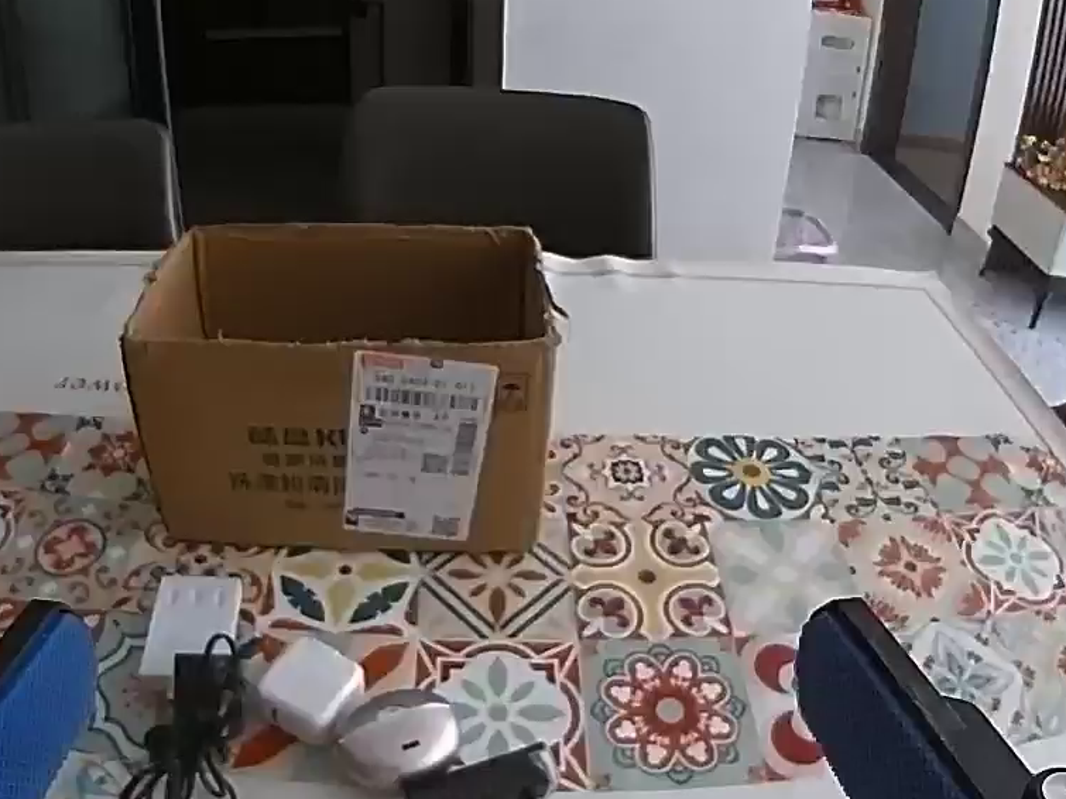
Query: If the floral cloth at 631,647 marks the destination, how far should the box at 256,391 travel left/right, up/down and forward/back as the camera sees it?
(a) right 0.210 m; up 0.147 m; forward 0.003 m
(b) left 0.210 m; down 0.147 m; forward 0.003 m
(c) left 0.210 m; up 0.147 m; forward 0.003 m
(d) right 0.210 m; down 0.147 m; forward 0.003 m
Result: d
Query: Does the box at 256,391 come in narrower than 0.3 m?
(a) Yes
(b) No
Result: a
